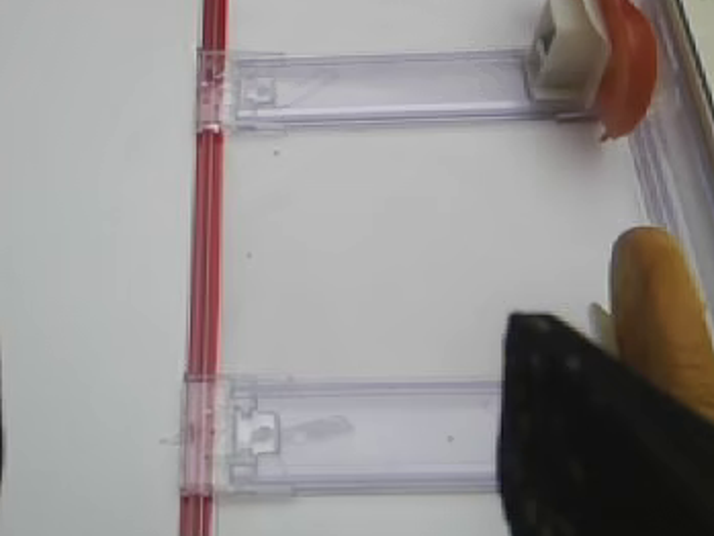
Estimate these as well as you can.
Give the depth of the point at x=385, y=426 relative to the camera. Give it in cm. No need to be exact. Leave out the unit.
33
Give the depth of the red strip @ x=211, y=123 relative to the camera. Give it in cm. No need to be exact. Leave out the unit.
38
Give the depth of the point at x=559, y=103 relative to the camera. Give it in cm. No need to be exact. Leave out the unit.
39
Give the depth of the point at x=526, y=199 relative to the camera. Give it in cm. No need to be exact. Leave out the unit.
38
